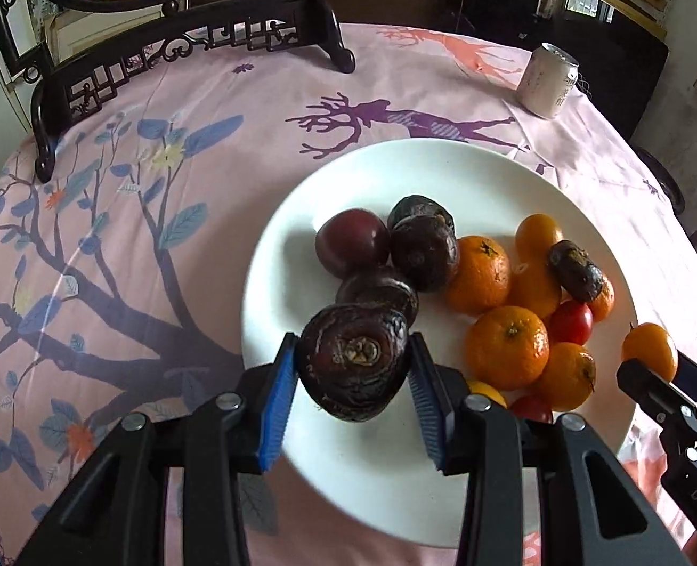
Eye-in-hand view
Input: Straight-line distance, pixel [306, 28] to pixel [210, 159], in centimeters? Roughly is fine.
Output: 24
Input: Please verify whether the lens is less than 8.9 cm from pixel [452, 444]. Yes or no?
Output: yes
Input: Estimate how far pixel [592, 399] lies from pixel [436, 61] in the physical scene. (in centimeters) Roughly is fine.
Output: 43
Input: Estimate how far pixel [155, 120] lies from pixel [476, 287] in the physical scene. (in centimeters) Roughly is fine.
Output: 32
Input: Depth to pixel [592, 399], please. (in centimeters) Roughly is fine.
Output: 16
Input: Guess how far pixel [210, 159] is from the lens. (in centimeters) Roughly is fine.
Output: 23
